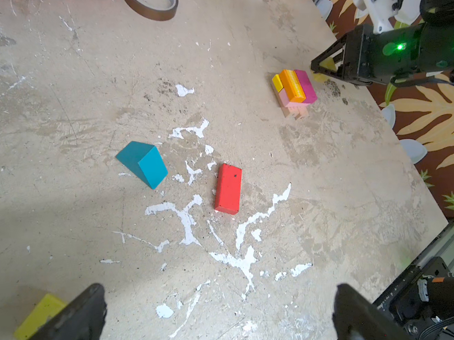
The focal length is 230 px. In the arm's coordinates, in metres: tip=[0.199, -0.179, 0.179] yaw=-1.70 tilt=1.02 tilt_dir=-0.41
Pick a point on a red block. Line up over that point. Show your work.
Red block: pixel (228, 188)
Where the gripper would land: (146, 301)
Gap right in the picture ~ 0.086 m
Gap up in the picture ~ 0.122 m
Picture right, in the arm's axes = (cos(yaw), sin(yaw)) = (cos(-1.70), sin(-1.70)) = (-0.129, -0.992)
Picture up, in the arm's axes = (-sin(yaw), cos(yaw)) = (0.992, -0.129)
Move = gap right * picture right + gap up * picture up = 0.086 * (-0.129, -0.992) + 0.122 * (0.992, -0.129) = (0.110, -0.101) m
Target = tip + move = (0.199, -0.179) + (0.110, -0.101) = (0.309, -0.280) m
Length of the move = sqrt(0.110**2 + (-0.101)**2) = 0.149 m
Lined up already (within 0.02 m)? 0.149 >= 0.02, so no
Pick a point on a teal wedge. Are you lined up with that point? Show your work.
Teal wedge: pixel (143, 162)
Where the gripper would land: (146, 301)
Gap right in the picture ~ -0.025 m
Gap up in the picture ~ 0.128 m
Picture right, in the arm's axes = (cos(yaw), sin(yaw)) = (cos(-1.70), sin(-1.70)) = (-0.129, -0.992)
Picture up, in the arm's axes = (-sin(yaw), cos(yaw)) = (0.992, -0.129)
Move = gap right * picture right + gap up * picture up = -0.025 * (-0.129, -0.992) + 0.128 * (0.992, -0.129) = (0.130, 0.008) m
Target = tip + move = (0.199, -0.179) + (0.130, 0.008) = (0.329, -0.171) m
Length of the move = sqrt(0.130**2 + 0.008**2) = 0.130 m
Lined up (within 0.02 m)? 0.130 >= 0.02, so no
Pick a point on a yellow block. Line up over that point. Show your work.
Yellow block: pixel (39, 316)
Where the gripper would land: (146, 301)
Gap right in the picture ~ -0.082 m
Gap up in the picture ~ -0.009 m
Picture right, in the arm's axes = (cos(yaw), sin(yaw)) = (cos(-1.70), sin(-1.70)) = (-0.129, -0.992)
Picture up, in the arm's axes = (-sin(yaw), cos(yaw)) = (0.992, -0.129)
Move = gap right * picture right + gap up * picture up = -0.082 * (-0.129, -0.992) + (-0.009) * (0.992, -0.129) = (0.002, 0.083) m
Target = tip + move = (0.199, -0.179) + (0.002, 0.083) = (0.201, -0.096) m
Length of the move = sqrt(0.002**2 + 0.083**2) = 0.083 m
Lined up already (within 0.02 m)? 0.083 >= 0.02, so no
